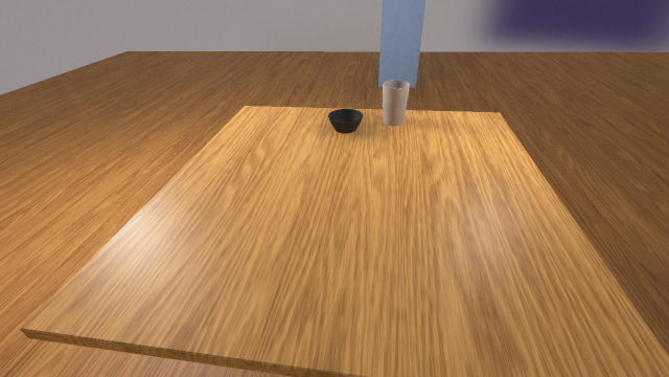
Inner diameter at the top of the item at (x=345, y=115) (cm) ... 11.2
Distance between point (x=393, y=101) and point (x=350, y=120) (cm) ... 16.4
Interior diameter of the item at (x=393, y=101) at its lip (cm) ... 8.6
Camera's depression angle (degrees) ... 35
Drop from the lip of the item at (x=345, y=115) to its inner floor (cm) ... 4.5
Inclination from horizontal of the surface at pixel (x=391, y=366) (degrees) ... 0
